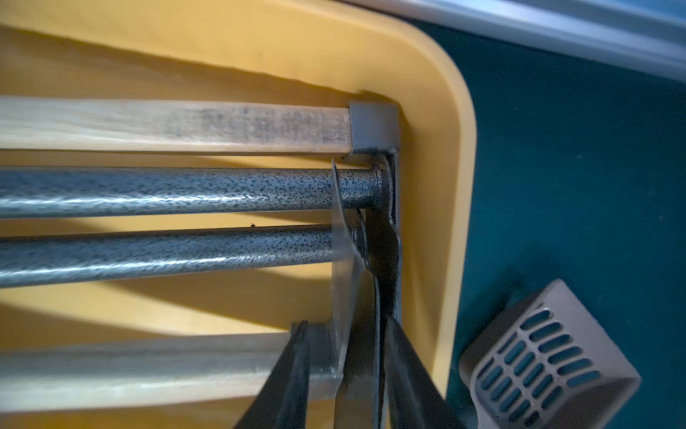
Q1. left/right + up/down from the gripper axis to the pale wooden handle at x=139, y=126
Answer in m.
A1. left: 0.092, then up: 0.070

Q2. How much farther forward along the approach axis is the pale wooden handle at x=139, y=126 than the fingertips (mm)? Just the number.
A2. 49

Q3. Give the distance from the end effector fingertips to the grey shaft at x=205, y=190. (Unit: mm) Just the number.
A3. 94

